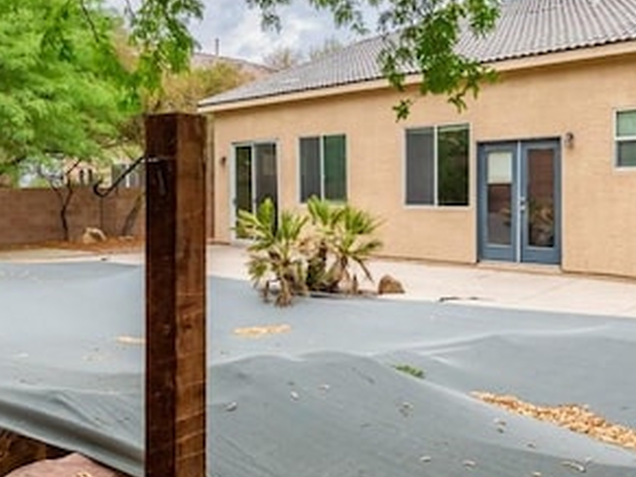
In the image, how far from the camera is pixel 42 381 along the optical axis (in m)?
2.86

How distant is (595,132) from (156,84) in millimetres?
6284

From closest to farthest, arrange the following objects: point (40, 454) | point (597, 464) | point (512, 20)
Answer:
point (597, 464)
point (40, 454)
point (512, 20)

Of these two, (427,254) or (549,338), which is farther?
(427,254)

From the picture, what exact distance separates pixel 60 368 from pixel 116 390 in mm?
819

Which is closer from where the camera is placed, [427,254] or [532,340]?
[532,340]

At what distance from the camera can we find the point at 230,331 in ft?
15.5

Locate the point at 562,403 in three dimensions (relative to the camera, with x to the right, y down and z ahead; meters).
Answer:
(1.16, 0.77, 3.00)

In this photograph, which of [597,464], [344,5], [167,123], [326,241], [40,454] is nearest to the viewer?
[167,123]

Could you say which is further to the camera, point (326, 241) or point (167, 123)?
point (326, 241)

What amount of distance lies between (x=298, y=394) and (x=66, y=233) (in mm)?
12691

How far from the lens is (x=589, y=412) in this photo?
2885mm

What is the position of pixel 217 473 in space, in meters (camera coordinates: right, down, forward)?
(-0.28, 0.66, 1.89)

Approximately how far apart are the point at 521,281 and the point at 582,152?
1.86m

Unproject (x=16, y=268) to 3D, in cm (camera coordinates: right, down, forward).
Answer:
(-345, 32, 771)

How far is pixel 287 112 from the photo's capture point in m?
11.8

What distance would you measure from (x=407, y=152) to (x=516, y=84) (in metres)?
2.05

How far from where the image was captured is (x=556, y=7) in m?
10.7

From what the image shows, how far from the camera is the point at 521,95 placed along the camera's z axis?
8591 millimetres

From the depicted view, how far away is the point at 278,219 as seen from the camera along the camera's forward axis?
6709 millimetres

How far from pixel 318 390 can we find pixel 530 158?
6.97 meters

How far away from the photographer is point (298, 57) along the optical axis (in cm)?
2363

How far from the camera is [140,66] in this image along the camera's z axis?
3.42 meters
